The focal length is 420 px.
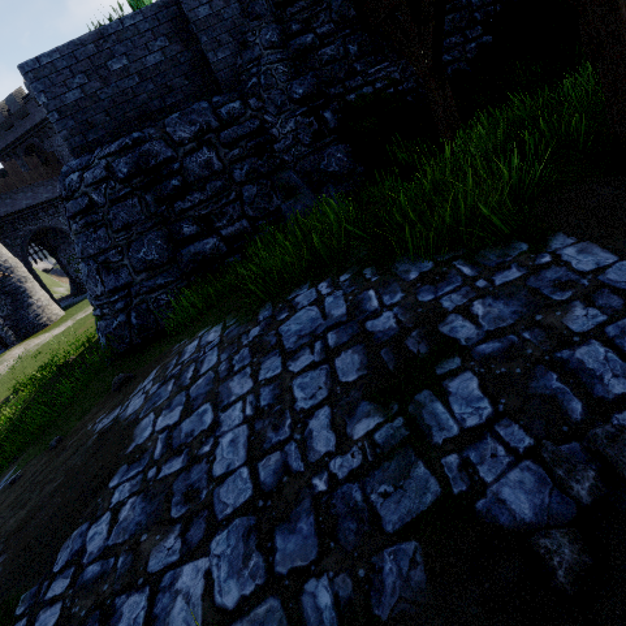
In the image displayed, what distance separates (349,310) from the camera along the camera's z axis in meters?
3.49

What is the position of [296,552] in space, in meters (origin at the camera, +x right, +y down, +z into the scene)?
(-0.08, 1.21, 2.23)

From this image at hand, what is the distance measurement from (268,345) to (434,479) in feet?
6.39

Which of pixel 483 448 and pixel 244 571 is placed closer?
pixel 483 448

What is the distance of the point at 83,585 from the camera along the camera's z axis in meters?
2.71

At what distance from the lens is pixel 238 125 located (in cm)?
793

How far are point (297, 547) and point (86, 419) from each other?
15.4 feet

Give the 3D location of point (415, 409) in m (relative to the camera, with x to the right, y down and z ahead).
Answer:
(0.60, 0.55, 2.46)

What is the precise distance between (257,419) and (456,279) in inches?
71.2

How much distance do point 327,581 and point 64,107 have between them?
943 centimetres

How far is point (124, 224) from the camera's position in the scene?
7.79 meters

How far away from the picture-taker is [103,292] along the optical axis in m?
8.13

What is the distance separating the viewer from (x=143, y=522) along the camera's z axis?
9.33 ft

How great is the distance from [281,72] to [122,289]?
5207mm

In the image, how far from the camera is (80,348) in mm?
15309

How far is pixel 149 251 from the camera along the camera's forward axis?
7.93m

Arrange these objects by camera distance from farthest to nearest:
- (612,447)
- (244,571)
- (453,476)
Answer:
(244,571)
(453,476)
(612,447)

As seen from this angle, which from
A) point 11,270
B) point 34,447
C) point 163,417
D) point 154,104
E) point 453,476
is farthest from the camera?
point 11,270

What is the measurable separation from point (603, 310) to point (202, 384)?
3.13 metres

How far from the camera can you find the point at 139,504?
9.90 ft

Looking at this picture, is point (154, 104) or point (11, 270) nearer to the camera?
point (154, 104)

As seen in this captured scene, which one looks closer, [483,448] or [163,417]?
[483,448]

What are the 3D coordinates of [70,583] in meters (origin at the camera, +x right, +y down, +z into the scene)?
(-1.48, 1.65, 2.78)
